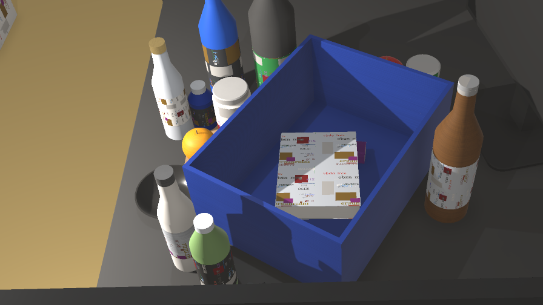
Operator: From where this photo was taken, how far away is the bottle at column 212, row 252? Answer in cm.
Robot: 100
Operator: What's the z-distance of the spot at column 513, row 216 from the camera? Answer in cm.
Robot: 116
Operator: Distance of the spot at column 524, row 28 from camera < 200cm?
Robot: Yes.
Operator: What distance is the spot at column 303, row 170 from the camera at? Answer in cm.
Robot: 116
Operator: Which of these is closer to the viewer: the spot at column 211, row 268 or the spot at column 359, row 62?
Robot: spot at column 211, row 268
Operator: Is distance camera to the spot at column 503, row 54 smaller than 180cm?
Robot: Yes.
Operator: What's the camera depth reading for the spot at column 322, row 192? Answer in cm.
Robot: 111
